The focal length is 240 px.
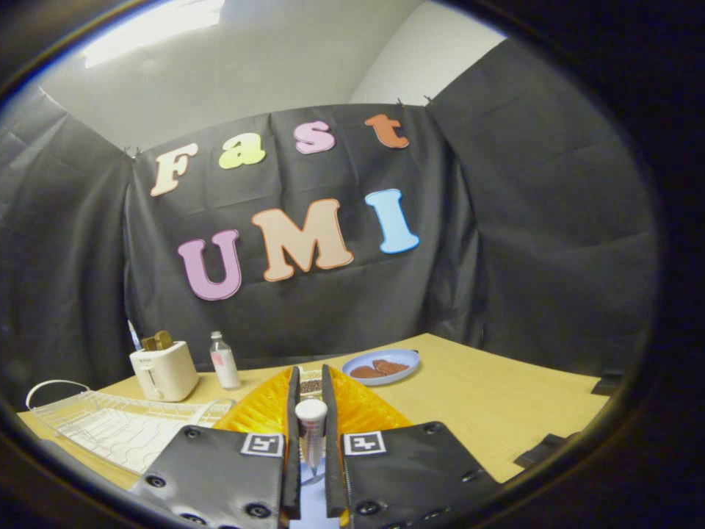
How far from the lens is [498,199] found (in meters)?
0.883

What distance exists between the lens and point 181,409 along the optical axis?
354 millimetres

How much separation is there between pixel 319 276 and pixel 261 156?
0.724 meters

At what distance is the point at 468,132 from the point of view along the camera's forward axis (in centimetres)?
93.3

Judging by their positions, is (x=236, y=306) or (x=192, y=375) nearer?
(x=192, y=375)

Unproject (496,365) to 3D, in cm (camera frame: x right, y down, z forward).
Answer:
(34.6, 25.6, 43.6)

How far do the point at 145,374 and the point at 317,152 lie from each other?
1.194 metres

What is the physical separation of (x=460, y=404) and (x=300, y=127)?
1381mm

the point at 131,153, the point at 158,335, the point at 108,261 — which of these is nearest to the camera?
the point at 158,335

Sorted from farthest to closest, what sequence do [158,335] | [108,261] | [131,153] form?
1. [131,153]
2. [108,261]
3. [158,335]

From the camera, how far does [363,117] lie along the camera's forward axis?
3.593 feet

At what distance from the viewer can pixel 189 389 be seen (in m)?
0.461

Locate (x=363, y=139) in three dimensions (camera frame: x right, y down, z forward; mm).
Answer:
(80, -725, 1065)

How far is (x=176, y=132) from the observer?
102.2cm

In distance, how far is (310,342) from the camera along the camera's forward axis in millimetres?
922

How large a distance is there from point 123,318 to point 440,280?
1.456m

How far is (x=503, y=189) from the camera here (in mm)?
844

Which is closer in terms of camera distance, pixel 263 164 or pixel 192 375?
pixel 192 375

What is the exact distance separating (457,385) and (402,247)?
684 millimetres

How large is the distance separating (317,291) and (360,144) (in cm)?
83.6

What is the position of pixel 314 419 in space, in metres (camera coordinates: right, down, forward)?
(-0.012, 0.070, 0.075)

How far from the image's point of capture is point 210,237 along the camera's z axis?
906 millimetres

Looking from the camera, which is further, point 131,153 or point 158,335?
point 131,153
